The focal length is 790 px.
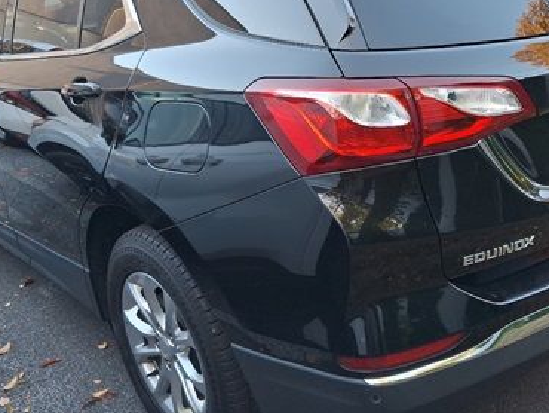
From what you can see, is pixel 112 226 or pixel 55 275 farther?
pixel 55 275

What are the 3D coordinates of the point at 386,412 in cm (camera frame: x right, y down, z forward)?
(28, 51, 198)

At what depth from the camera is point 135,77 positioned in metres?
2.42

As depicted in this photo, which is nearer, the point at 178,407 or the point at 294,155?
the point at 294,155

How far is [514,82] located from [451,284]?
515mm

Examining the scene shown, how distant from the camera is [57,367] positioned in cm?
333

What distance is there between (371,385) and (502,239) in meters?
0.48

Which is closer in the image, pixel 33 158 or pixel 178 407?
pixel 178 407

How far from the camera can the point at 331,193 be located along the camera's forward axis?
188 centimetres

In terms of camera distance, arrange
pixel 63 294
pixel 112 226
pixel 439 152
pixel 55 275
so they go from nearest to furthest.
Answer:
pixel 439 152
pixel 112 226
pixel 55 275
pixel 63 294

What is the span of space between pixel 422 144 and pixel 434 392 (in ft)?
2.03

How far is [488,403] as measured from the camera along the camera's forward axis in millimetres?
2809

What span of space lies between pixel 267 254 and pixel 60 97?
1.21 m

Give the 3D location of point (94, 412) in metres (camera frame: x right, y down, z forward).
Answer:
(-0.67, 0.76, 3.01)

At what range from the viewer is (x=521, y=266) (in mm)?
2045

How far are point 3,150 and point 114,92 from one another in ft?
3.55

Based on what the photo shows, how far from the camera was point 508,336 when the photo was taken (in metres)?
2.02

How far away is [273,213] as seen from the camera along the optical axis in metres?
1.98

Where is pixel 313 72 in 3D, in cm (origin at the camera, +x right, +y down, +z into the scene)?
(10, -33, 191)

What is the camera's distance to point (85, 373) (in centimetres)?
327

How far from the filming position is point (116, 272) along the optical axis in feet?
8.79

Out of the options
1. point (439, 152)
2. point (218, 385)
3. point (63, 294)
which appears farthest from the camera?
point (63, 294)

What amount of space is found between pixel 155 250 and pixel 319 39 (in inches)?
33.4
